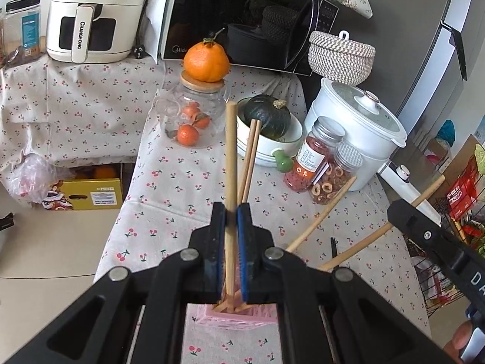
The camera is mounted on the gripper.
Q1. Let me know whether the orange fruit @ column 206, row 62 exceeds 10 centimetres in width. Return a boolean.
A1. false

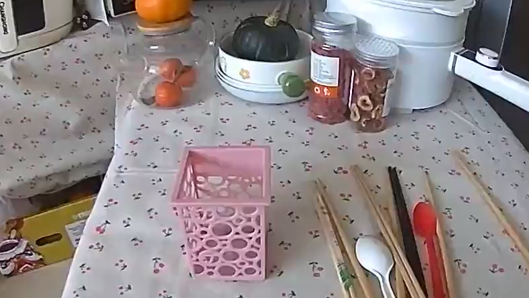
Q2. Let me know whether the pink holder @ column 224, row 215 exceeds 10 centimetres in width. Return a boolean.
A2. false

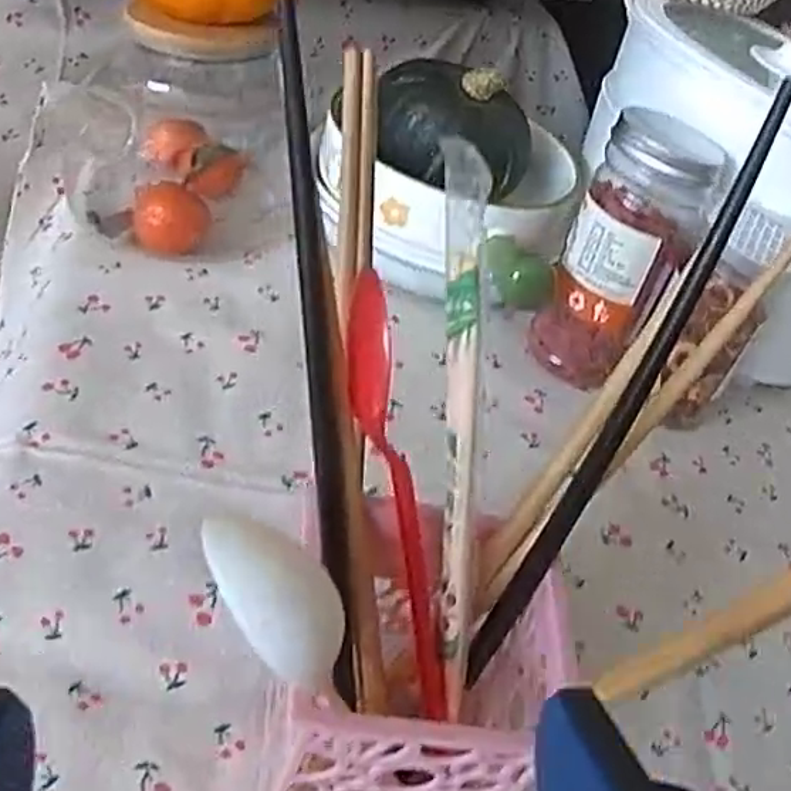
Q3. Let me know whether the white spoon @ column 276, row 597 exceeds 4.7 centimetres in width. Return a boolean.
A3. false

